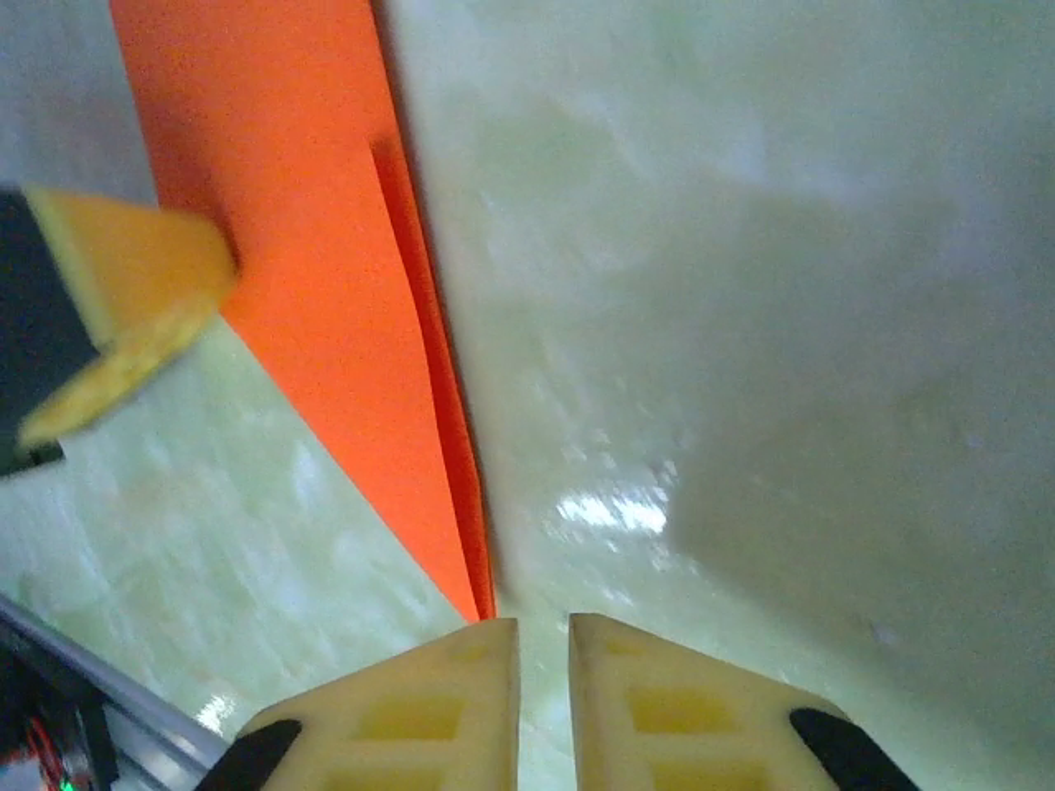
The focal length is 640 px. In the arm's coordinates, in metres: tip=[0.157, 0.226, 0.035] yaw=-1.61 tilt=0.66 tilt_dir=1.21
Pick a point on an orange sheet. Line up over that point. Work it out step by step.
Orange sheet: pixel (261, 94)
Going straight down, the gripper lands at: (632, 572)
Offset right in the picture ≈ -0.090 m
Offset up in the picture ≈ 0.091 m
Picture right, in the arm's axes = (cos(yaw), sin(yaw)) = (cos(-1.61), sin(-1.61)) = (-0.039, -0.999)
Picture up, in the arm's axes = (-sin(yaw), cos(yaw)) = (0.999, -0.039)
Move = offset right × picture right + offset up × picture up = -0.090 × (-0.039, -0.999) + 0.091 × (0.999, -0.039) = (0.094, 0.086) m
Goal = tip + move = (0.157, 0.226) + (0.094, 0.086) = (0.251, 0.312) m
Length of the move = √(0.094² + 0.086²) = 0.127 m
Lined up to begin with (within 0.02 m)? 0.127 ≥ 0.02, so no
